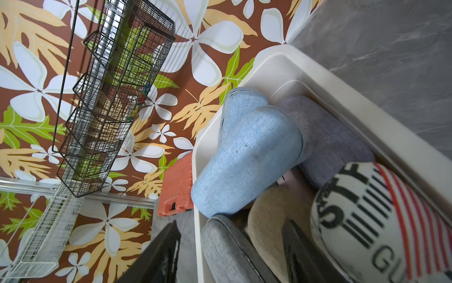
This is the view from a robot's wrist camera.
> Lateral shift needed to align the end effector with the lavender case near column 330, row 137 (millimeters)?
Right 111 millimetres
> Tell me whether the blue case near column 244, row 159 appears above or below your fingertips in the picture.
Above
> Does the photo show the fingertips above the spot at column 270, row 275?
Yes
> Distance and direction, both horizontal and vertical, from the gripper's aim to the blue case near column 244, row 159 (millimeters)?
Right 17 millimetres, up 10 millimetres
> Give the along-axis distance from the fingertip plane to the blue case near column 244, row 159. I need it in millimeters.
59 millimetres
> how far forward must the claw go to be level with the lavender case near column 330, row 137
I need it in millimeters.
92 millimetres
